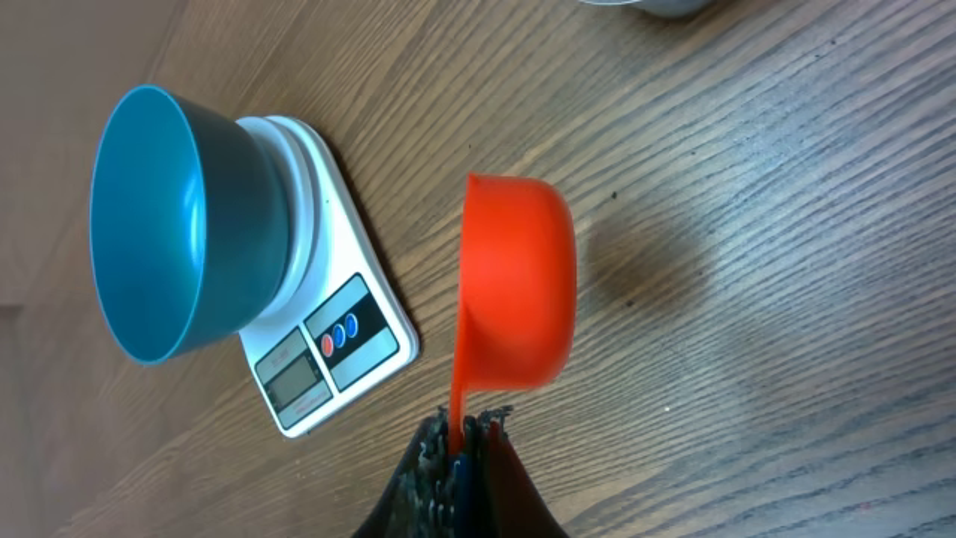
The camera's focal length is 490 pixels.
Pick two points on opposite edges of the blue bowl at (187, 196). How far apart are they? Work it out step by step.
True size ≈ 13.6 cm
Edges: (189, 102), (189, 350)
Size in the image = 350 − 102 = 248 px
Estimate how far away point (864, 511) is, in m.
0.176
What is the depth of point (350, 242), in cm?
30.2
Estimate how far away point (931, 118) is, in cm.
16.5
